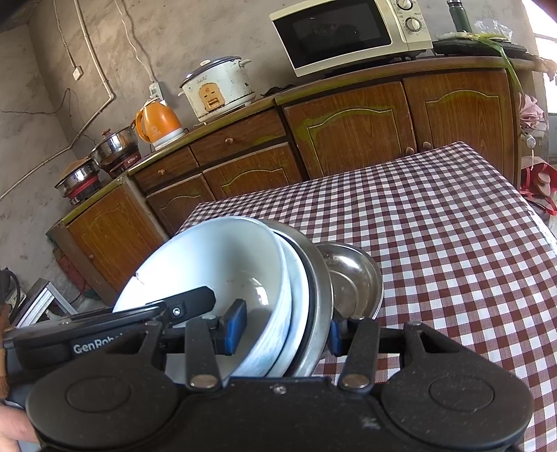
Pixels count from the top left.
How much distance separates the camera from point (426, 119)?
Around 0.627 m

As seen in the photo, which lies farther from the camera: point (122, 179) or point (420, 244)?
Point (122, 179)

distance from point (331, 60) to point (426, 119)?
Around 0.349 m

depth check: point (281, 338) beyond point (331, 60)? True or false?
False

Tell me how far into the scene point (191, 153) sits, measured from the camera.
Around 0.938 m

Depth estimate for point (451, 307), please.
Around 0.276 m

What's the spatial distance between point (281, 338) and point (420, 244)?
Around 0.367 m

